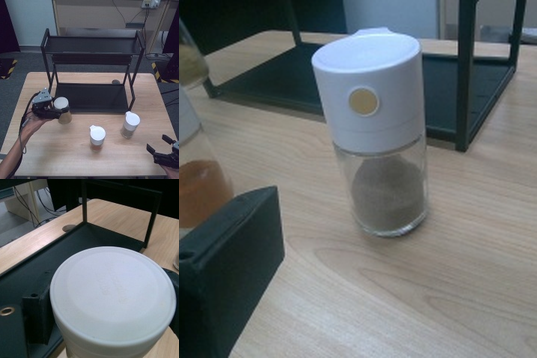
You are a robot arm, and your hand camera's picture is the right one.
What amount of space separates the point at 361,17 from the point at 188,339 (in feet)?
6.494

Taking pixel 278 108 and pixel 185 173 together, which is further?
pixel 278 108

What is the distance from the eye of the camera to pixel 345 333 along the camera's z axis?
0.193 metres

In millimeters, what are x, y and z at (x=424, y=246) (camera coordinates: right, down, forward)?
(48, 49, 231)

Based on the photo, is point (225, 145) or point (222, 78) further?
point (222, 78)

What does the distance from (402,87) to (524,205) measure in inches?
5.89

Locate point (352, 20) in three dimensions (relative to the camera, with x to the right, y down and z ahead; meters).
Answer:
(-0.026, -0.901, 1.849)

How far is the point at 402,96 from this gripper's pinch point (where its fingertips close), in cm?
7.5

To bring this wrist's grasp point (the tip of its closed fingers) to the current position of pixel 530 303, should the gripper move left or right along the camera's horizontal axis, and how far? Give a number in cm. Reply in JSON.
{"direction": "right", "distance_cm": 8.1}

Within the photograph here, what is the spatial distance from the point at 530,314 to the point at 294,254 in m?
0.164

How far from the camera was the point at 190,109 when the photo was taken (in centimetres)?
23.5

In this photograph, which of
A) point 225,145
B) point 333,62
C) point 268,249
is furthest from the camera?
point 225,145

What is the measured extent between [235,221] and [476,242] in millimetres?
190

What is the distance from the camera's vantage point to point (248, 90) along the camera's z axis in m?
0.494

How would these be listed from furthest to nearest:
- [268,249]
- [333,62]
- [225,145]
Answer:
[225,145] > [333,62] > [268,249]

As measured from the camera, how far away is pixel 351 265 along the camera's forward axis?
0.757 ft

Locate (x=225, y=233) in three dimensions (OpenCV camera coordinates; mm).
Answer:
(-27, 11, 71)

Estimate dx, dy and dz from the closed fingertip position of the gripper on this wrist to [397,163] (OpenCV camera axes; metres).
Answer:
(0.003, -0.016, 0.084)

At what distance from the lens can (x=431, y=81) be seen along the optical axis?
43.0cm

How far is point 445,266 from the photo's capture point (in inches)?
8.46

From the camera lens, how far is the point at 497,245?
8.62 inches

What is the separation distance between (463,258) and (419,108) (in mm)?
107

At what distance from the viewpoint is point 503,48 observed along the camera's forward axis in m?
0.508

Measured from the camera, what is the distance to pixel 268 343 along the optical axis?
0.648ft

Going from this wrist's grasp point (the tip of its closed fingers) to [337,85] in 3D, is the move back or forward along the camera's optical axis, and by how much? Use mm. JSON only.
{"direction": "forward", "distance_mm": 55}

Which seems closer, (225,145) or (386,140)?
(386,140)
